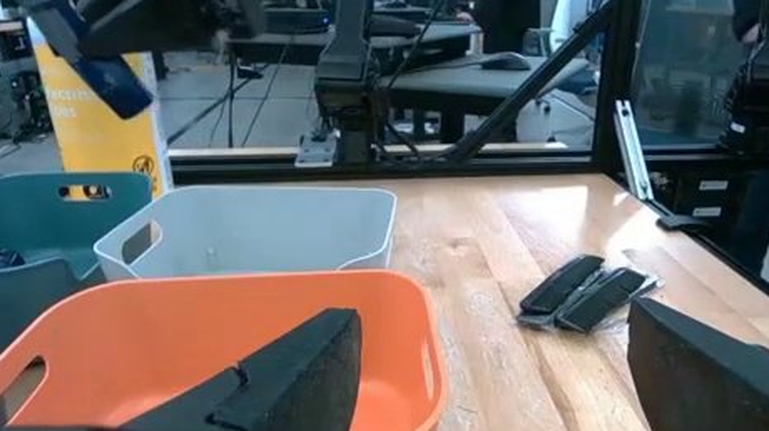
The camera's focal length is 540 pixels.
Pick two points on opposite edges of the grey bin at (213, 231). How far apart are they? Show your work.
Physical span ≈ 21.2 cm
Edges: (105, 235), (394, 222)
Span in the image = √((394 - 105)² + (235 - 222)²) = 289 px
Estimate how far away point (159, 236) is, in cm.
43.6
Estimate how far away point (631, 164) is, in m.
0.724
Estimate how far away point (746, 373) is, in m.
0.072
